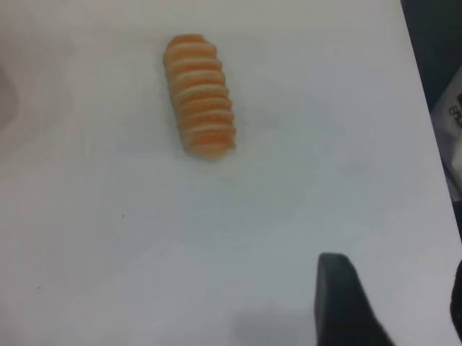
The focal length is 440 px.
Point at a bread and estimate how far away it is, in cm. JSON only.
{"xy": [200, 124], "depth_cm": 45.3}
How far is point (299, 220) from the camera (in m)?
0.472
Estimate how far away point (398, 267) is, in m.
0.465
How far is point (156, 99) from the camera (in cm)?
50.3
